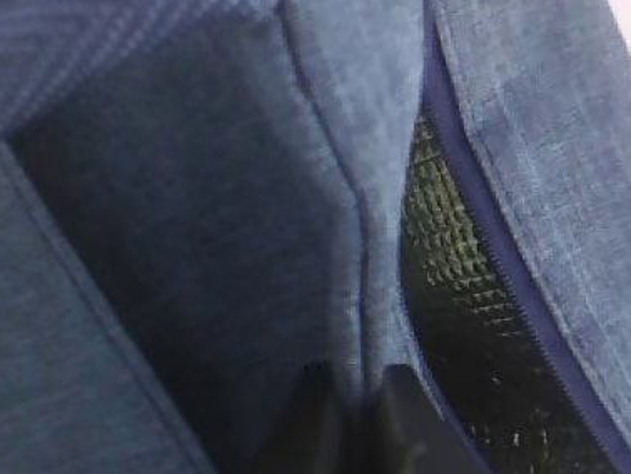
The 3D distance between point (286, 449) and point (359, 458) comes to 1.1 centimetres.
The picture puts point (368, 354) at a depth of 10.8 centimetres.
Relative to the camera, point (359, 458) sits at a depth of 10.0 centimetres.
Measured from the camera, point (286, 449) is 9.3 centimetres away.
Point (271, 463) is at a depth of 9.0 centimetres.
